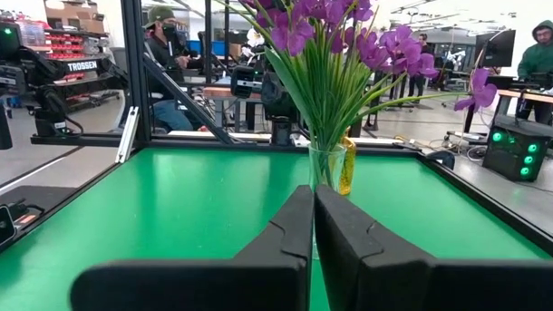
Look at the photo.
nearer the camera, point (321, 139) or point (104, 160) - Point (321, 139)
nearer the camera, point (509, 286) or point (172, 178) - Point (509, 286)
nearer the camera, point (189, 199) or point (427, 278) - Point (427, 278)
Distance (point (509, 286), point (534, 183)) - 149.9 inches
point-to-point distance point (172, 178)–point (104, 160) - 11.2 inches
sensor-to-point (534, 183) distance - 112.6 inches
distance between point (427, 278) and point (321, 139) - 11.5 inches
